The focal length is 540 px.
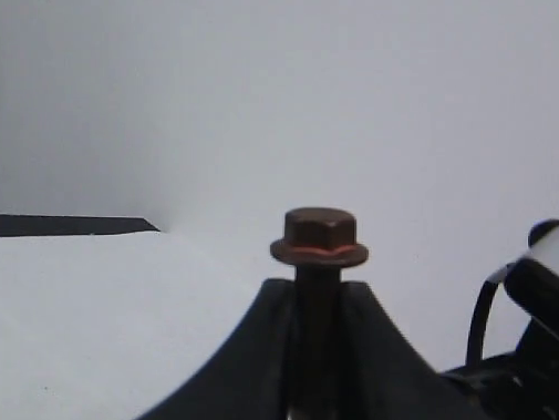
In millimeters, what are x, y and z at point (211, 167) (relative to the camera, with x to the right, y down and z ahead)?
(-105, -66, 850)

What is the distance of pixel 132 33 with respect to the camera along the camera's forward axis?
0.91 metres

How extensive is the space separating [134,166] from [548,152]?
625mm

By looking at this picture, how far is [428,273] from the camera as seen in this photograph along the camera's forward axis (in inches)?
27.52

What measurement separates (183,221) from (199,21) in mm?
314

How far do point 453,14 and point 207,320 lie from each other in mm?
484

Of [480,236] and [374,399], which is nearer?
[374,399]

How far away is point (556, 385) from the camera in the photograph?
188 millimetres

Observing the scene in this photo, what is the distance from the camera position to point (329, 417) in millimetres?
118

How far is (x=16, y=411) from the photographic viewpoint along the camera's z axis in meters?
0.41

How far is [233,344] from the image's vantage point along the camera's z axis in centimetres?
9.1

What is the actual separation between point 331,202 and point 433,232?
0.15 m

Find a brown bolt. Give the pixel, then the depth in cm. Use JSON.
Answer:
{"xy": [319, 239], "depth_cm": 11.2}

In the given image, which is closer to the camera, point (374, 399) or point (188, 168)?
point (374, 399)

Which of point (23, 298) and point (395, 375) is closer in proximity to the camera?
point (395, 375)

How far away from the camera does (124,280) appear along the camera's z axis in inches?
26.31

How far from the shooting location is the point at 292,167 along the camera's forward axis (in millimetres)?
786

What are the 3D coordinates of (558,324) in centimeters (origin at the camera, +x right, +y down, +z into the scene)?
(8.6, 3.5, 16.8)
